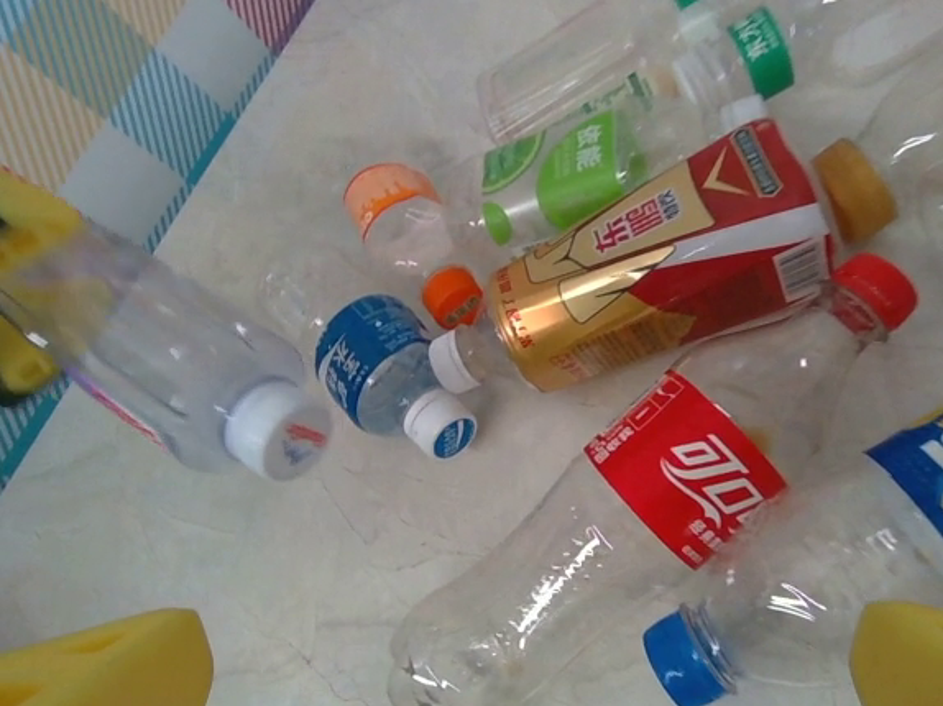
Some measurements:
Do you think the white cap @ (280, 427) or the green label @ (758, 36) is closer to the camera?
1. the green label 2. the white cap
2
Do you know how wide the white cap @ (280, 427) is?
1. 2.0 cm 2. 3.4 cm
2
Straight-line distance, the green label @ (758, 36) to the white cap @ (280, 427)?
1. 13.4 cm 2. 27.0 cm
2
